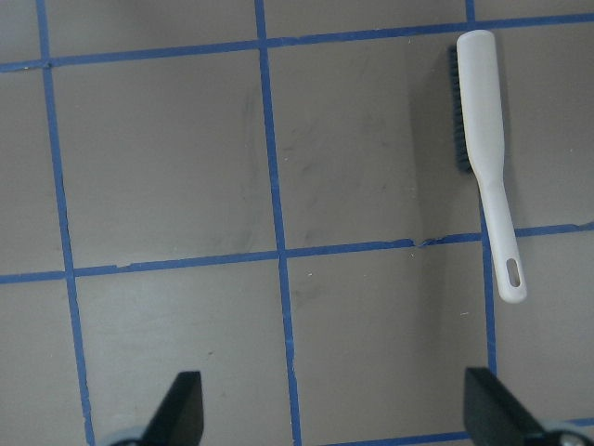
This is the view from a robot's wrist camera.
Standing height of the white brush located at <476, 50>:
0.086 m
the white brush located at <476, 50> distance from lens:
0.431 m
